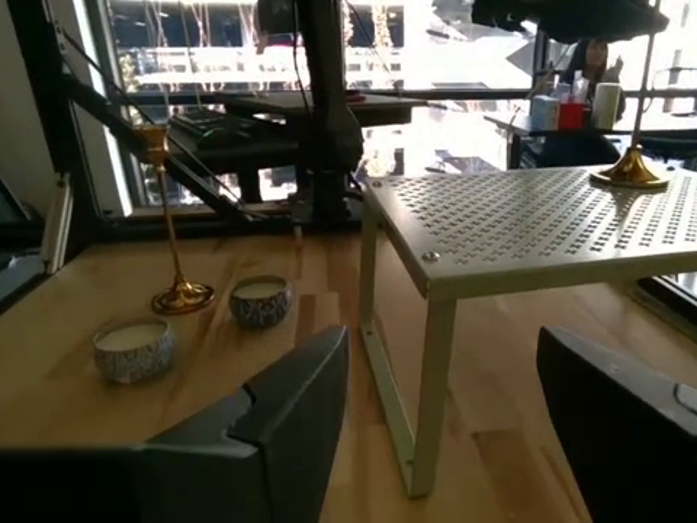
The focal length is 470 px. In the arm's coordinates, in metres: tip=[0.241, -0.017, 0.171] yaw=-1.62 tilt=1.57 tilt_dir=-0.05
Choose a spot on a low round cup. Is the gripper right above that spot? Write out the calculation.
Low round cup: pixel (260, 295)
Going straight down, the gripper lands: below the image
Gap right in the image ≈ -0.163 m
Gap up in the image ≈ 0.337 m
Image right, in the arm's axes = (cos(yaw), sin(yaw)) = (cos(-1.62), sin(-1.62)) = (-0.049, -0.999)
Image up, in the arm's axes = (-sin(yaw), cos(yaw)) = (0.999, -0.049)
Move = gap right × image right + gap up × image up = -0.163 × (-0.049, -0.999) + 0.337 × (0.999, -0.049) = (0.345, 0.146) m
New position = tip + move = (0.241, -0.017) + (0.345, 0.146) = (0.586, 0.129) m
Length of the move = √(0.345² + 0.146²) = 0.375 m
Lined up (within 0.02 m)? 0.375 ≥ 0.02, so no
